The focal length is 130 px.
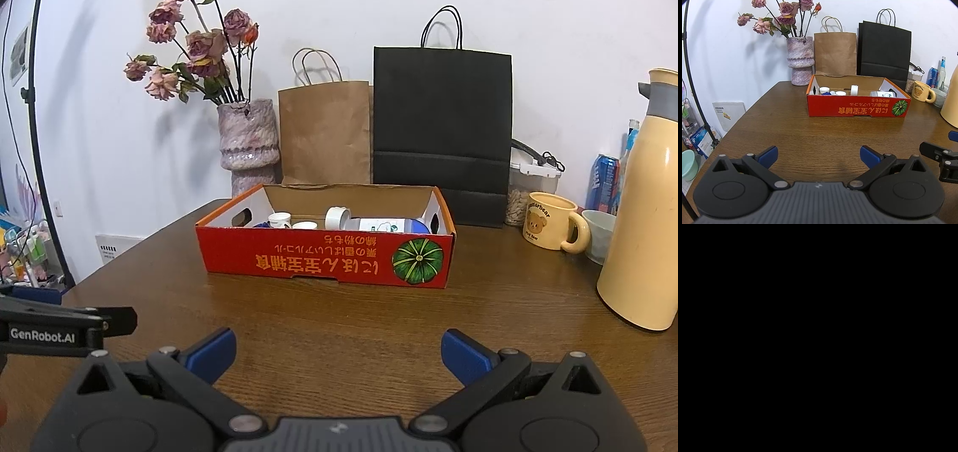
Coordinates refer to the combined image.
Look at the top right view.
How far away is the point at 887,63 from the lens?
1.685 ft

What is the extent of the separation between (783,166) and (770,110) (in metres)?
0.247

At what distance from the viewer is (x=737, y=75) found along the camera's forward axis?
75.1 centimetres

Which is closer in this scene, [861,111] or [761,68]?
[861,111]

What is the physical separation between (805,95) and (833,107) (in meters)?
0.194

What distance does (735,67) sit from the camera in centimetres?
71.8

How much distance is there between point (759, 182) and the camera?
0.183 ft

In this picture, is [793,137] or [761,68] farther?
[761,68]

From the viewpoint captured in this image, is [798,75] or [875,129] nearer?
[875,129]

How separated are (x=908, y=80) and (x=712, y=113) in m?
1.622

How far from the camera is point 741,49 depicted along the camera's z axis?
64.8cm

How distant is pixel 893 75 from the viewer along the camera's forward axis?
21.03 inches

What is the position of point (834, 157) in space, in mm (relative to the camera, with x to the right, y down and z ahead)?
(31, 88, 256)

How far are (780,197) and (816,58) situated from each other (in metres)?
0.651

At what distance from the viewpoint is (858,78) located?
0.541 metres

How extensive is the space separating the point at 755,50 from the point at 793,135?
65.0 cm

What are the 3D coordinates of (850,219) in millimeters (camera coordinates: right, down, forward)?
(12, 40, 36)

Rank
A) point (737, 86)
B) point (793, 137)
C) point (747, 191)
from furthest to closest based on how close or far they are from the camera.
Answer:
point (737, 86) > point (793, 137) > point (747, 191)

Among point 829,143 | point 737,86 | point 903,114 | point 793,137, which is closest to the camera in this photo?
point 829,143

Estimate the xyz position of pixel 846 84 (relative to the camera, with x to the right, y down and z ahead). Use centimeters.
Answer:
(12.3, -13.7, 56.0)

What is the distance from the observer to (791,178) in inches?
8.35

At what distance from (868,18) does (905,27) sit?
22.4cm

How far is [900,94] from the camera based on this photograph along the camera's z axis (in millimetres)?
397
